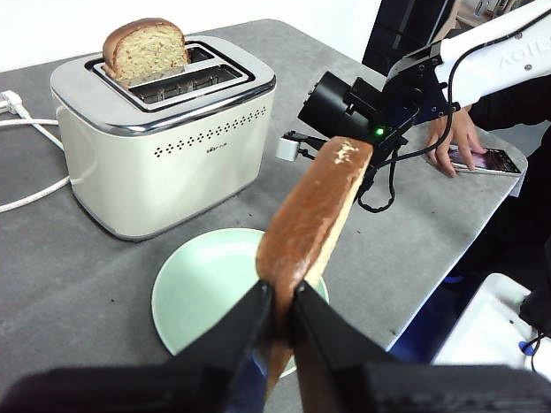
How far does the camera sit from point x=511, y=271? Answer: Approx. 97.5 centimeters.
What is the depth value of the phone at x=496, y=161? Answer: Approx. 81.8 centimeters.
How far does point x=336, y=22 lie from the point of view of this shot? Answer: Approx. 150.6 centimeters.
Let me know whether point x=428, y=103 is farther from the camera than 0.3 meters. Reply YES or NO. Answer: YES.
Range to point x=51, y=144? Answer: Approx. 61.9 centimeters.
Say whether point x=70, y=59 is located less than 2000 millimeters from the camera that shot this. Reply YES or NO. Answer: YES.
